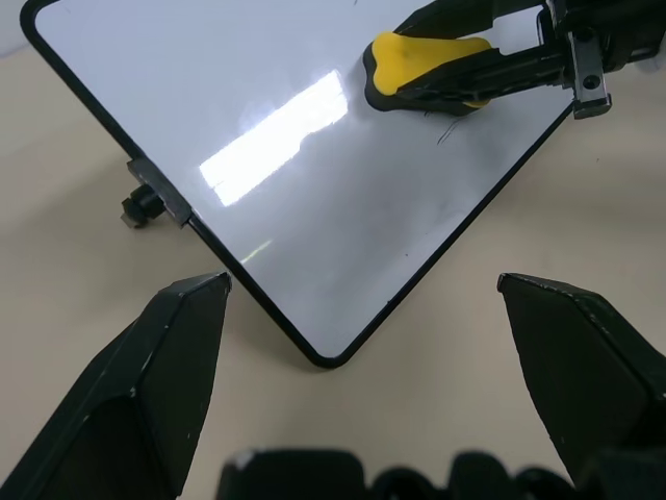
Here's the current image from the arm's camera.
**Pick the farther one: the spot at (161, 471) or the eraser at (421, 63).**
eraser at (421, 63)

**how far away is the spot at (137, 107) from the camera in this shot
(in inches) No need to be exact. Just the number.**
6

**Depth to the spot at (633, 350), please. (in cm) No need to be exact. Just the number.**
7

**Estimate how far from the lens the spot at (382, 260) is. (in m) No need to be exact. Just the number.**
0.18

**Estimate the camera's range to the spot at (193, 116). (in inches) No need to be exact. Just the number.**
6

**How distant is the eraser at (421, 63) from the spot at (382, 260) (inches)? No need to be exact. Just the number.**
4

